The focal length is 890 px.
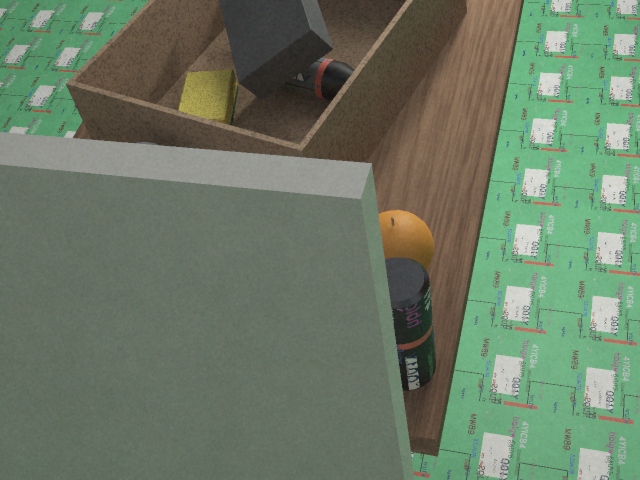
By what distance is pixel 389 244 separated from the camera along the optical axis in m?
0.832

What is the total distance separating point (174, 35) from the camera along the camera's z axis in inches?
43.42

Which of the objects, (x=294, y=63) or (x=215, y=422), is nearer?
(x=215, y=422)

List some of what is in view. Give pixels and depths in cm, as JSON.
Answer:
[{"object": "sponge", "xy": [210, 95], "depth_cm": 105.7}]

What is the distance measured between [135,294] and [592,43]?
6.366 feet

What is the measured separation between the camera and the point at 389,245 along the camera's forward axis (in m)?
0.831

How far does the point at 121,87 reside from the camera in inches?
41.06

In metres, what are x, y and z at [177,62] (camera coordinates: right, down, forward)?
(-0.180, -0.225, 1.124)

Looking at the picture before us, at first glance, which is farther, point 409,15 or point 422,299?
point 409,15

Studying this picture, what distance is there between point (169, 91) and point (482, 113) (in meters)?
0.393

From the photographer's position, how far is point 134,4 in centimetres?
255.8

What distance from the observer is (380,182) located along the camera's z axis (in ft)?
3.192

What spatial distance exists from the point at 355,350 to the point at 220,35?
2.715 feet

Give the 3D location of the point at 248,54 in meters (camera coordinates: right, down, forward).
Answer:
(-0.082, -0.213, 1.018)

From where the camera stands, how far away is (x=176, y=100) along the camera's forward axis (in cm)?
111.0

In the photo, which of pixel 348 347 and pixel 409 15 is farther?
pixel 409 15

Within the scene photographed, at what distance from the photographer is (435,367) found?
80.4 cm

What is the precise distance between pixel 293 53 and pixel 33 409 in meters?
0.531
